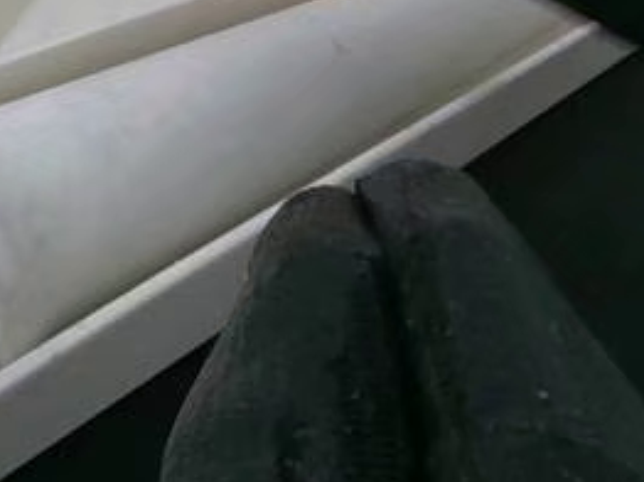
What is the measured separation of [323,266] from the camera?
0.075 meters

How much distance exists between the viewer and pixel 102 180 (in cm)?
16.2

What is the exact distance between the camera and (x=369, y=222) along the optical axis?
0.085 meters

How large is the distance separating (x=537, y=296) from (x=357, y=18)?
14.9 cm

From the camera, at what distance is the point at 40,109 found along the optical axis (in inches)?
6.39

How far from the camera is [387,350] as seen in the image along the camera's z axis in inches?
2.75

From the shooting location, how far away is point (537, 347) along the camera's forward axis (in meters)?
0.067

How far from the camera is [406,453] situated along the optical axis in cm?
6.5

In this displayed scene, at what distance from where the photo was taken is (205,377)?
7.4 centimetres

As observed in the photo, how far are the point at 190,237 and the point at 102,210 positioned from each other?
21 millimetres

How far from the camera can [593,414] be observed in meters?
0.064

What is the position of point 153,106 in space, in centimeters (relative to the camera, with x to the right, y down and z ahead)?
(-3.2, -2.6, 19.1)

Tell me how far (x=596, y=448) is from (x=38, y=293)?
0.342ft

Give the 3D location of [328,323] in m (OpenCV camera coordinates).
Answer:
(0.000, 0.005, 0.070)

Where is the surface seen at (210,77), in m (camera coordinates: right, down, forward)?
(-0.027, -0.039, 0.234)

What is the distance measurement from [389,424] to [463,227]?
0.78 inches
